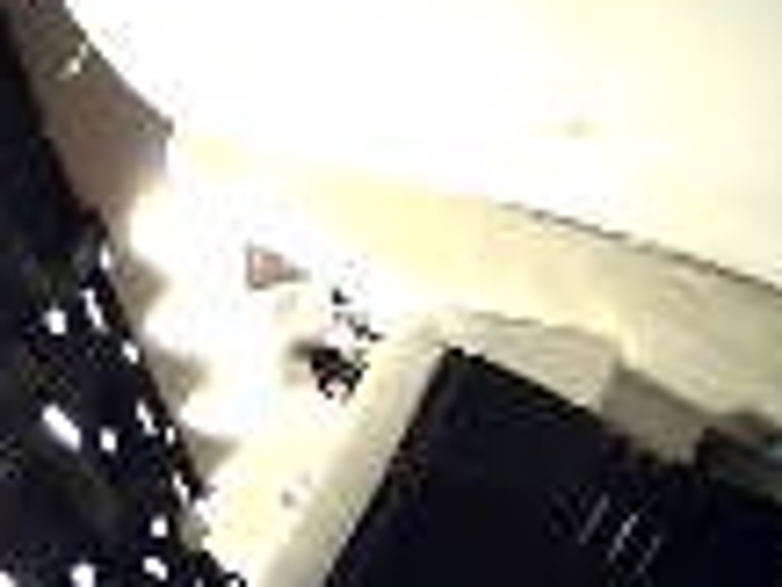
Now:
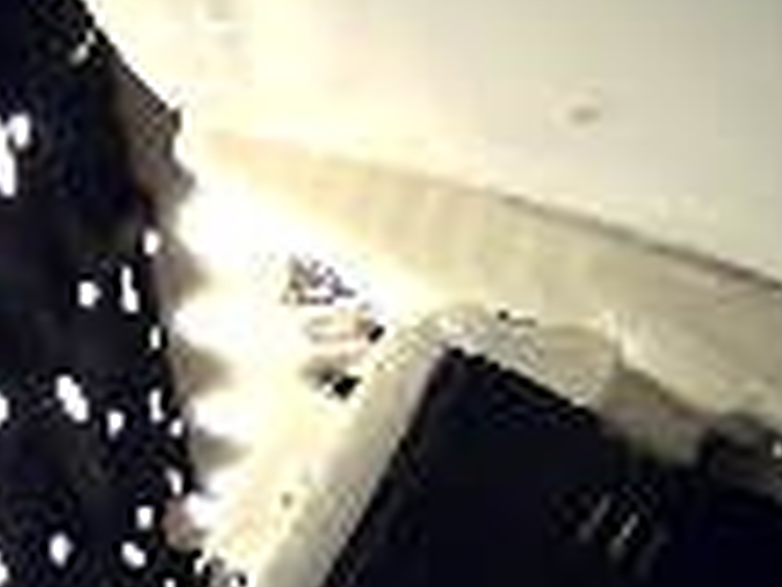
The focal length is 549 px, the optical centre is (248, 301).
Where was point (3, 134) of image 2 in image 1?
out of view
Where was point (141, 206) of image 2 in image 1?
[90, 226]
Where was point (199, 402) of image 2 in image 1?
[190, 404]
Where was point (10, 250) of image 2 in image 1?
out of view
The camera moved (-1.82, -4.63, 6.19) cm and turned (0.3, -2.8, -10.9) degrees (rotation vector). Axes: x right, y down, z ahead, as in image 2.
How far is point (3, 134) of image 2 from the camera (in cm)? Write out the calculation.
Match in image 1: out of view, so can't triangulate
Depth by eye ≈ 385.9 cm
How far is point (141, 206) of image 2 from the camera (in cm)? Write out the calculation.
Match in image 1: (90, 226)
Lens distortion: small
Corrected for the turn = (90, 226) rotated by (-0.3, 2.8, 10.9) degrees = (135, 204)
Parallax in x = 135 - 141 = -6 px, too small to triangulate
Depth by eye ≈ 575.0 cm
